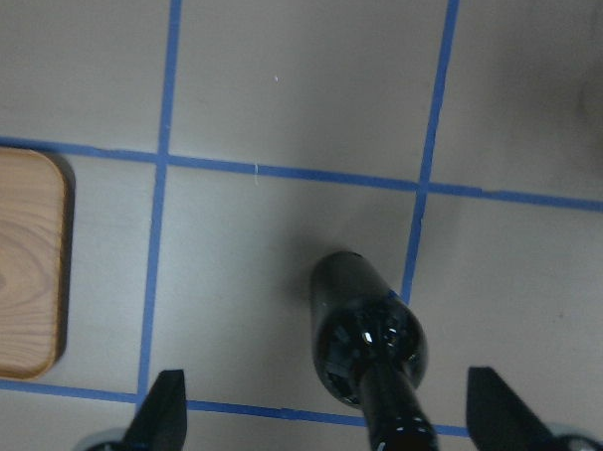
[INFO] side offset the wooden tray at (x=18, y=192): 264 millimetres left
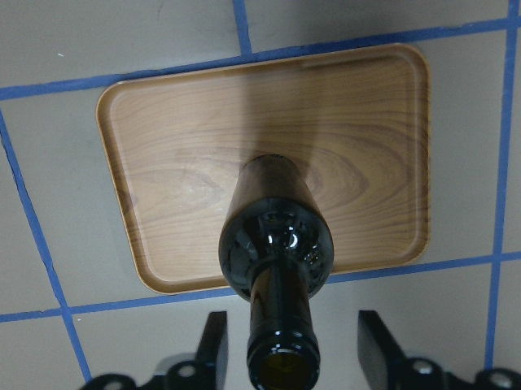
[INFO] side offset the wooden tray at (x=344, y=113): 66 millimetres right
